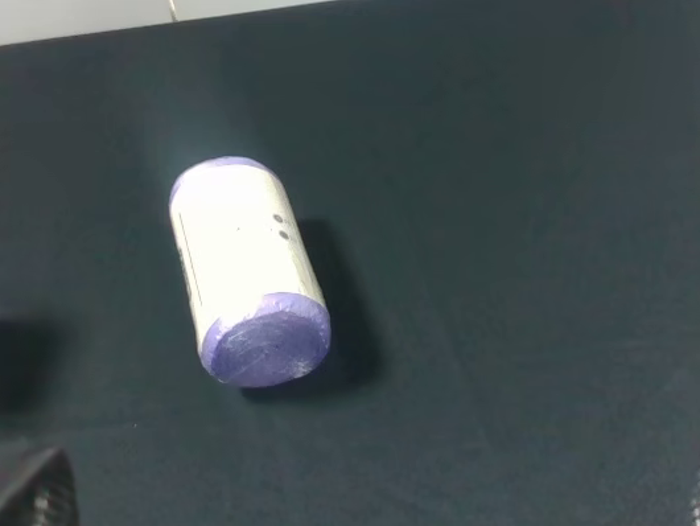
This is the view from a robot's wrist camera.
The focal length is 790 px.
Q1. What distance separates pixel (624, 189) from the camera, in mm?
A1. Maybe 476 mm.

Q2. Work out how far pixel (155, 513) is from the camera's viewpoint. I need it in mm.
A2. Around 366 mm.

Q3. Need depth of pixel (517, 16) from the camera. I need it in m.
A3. 0.604 m.

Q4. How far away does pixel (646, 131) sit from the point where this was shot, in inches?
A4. The depth is 20.0 in.

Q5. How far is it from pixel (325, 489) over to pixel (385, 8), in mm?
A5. Looks like 402 mm.

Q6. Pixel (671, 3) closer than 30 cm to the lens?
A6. No.

